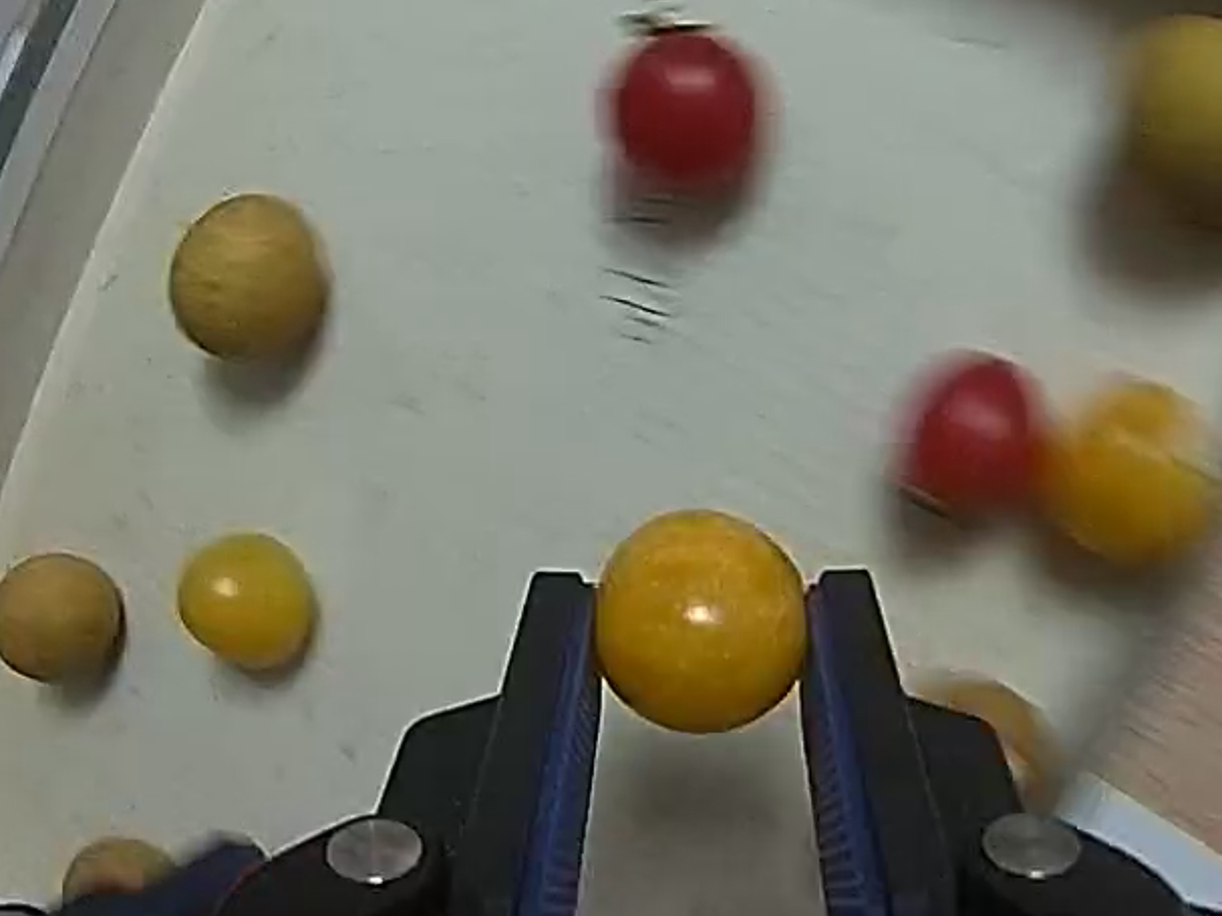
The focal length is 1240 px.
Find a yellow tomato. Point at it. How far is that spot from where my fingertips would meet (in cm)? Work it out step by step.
Where the fingertips would meet: at (703, 645), depth ~ 12.9 cm
Yellow tomato: at (699, 617), depth ~ 11.3 cm
Ahead = object depth - fingertip depth = 11.3 - 12.9 = -1.6 cm
Right of the fingertips ~ 0.0 cm
Down from the fingertips ~ -0.7 cm
Distance = sqrt(ahead**2 + right**2 + down**2) = sqrt((-1.6)**2 + 0.0**2 + (-0.7)**2) = 1.7 cm
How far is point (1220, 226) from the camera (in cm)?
15.4
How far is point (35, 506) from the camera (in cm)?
23.2
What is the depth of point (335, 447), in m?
0.20
